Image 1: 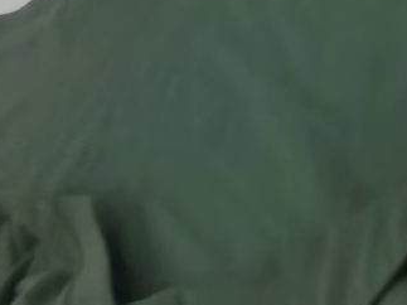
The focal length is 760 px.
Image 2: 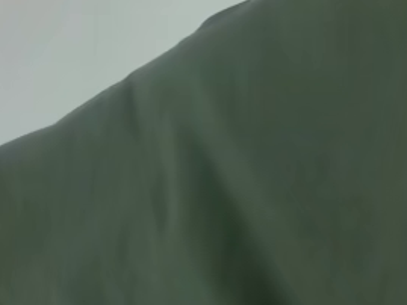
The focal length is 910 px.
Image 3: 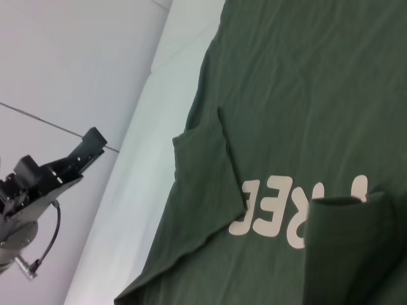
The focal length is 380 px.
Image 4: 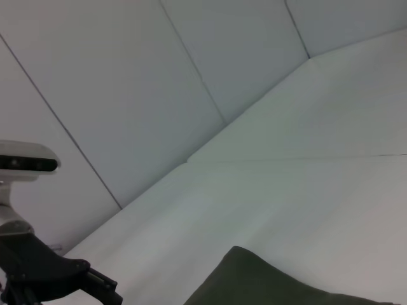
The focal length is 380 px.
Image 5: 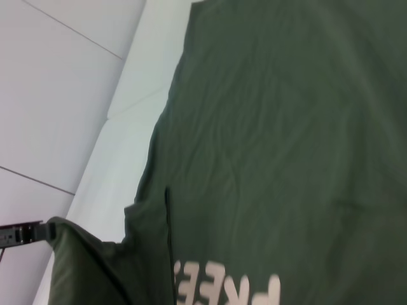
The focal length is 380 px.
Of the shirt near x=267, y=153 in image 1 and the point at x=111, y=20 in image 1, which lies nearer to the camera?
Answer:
shirt near x=267, y=153 in image 1
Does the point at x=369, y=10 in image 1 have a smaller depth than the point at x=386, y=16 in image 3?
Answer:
Nope
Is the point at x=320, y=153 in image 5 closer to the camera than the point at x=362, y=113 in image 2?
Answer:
Nope
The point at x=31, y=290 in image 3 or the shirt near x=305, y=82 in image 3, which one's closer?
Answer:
shirt near x=305, y=82 in image 3
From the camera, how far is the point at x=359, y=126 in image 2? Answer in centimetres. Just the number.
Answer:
28.1
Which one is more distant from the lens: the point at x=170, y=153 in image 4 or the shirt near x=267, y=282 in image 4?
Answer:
point at x=170, y=153 in image 4
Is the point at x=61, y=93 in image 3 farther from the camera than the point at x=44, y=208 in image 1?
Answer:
Yep
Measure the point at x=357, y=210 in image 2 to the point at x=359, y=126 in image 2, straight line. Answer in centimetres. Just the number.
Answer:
2.9
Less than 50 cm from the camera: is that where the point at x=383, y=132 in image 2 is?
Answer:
Yep
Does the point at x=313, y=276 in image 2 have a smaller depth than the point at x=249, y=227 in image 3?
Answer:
Yep
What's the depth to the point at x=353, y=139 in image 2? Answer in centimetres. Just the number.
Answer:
28.0
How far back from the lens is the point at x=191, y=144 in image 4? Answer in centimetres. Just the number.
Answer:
107.1
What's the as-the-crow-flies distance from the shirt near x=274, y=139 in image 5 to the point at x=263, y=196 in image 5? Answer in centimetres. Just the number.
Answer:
6.3
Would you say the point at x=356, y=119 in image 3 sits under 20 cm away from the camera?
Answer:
Nope
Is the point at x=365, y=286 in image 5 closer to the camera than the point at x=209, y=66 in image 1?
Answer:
Yep
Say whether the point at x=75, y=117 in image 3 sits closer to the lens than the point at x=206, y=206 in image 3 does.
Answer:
Nope
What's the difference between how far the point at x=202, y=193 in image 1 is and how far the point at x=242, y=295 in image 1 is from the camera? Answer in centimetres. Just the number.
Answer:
6.3
